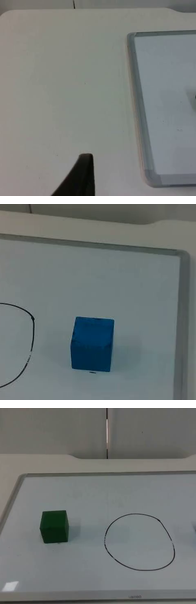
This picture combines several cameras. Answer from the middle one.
the blue cube at 93,344 distance from viewpoint: 43 cm
the blue cube at 93,344 estimated length: 7 cm
estimated width of the blue cube at 93,344: 5 cm
